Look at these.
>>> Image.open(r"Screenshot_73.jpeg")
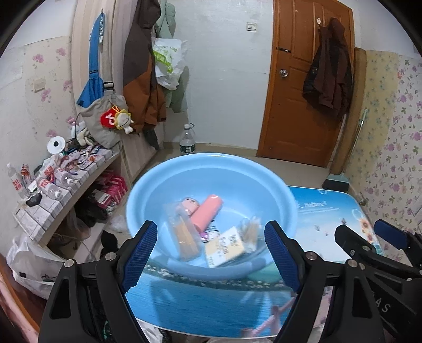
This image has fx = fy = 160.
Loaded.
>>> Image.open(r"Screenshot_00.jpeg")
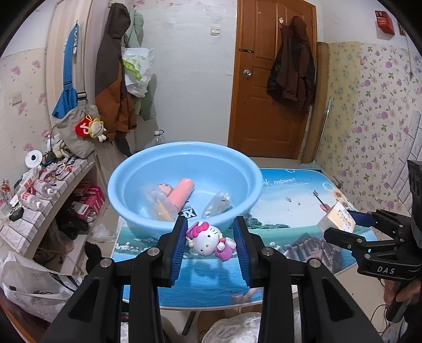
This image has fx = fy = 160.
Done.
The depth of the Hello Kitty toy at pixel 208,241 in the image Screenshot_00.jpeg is ten centimetres.
